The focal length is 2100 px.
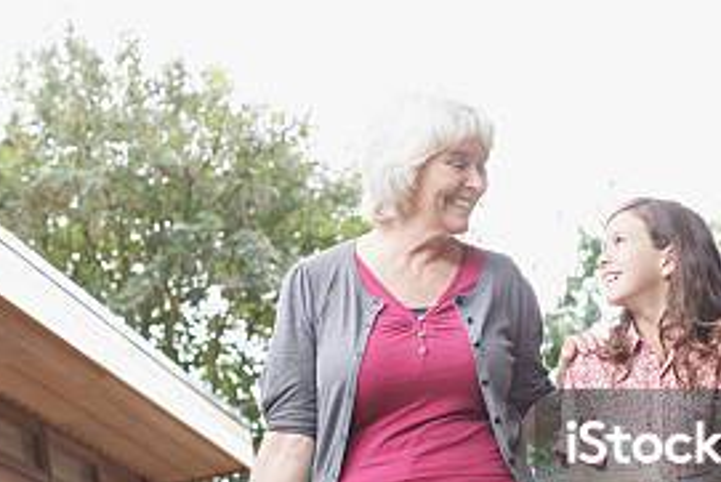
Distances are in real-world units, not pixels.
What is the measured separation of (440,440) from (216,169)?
16857 millimetres

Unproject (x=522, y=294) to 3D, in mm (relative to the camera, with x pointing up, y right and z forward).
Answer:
(-90, 274, 3548)

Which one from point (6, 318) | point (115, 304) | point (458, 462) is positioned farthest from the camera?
point (115, 304)

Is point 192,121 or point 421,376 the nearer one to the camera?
point 421,376

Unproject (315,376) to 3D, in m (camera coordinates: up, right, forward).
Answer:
(-0.23, -0.08, 3.51)

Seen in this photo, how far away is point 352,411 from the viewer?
338 cm

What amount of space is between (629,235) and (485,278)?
0.28m

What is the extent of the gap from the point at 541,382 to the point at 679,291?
306 mm

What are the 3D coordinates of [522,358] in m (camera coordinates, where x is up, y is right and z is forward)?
(-0.20, 0.27, 3.50)

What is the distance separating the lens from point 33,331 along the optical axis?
7906 mm

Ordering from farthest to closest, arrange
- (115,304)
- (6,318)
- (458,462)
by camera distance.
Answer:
(115,304) > (6,318) > (458,462)

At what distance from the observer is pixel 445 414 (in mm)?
3363

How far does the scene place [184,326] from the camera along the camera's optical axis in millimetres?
20090

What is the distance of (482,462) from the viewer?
3.33 metres

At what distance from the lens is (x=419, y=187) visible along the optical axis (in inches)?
137

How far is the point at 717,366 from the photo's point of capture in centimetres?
358

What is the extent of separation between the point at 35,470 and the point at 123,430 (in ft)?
3.46

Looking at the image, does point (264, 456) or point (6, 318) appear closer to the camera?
point (264, 456)

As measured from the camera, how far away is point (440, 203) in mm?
3479

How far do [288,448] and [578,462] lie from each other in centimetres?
51

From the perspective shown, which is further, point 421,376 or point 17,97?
point 17,97

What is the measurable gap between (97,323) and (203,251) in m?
11.1

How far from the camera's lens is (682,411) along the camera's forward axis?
356cm
